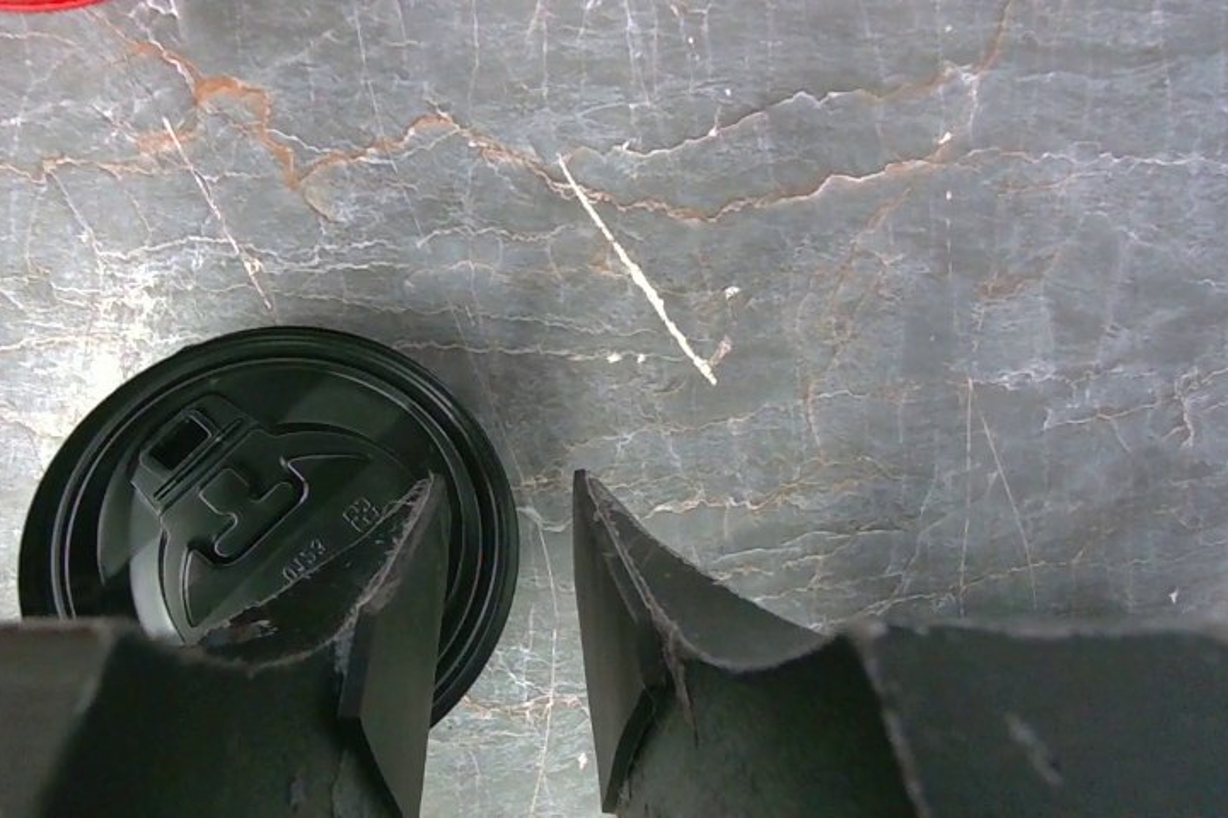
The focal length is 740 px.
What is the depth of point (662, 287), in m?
0.184
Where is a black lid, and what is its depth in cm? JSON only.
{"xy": [225, 478], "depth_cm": 14.8}
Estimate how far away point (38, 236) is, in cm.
16.2
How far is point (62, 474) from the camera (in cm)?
14.0
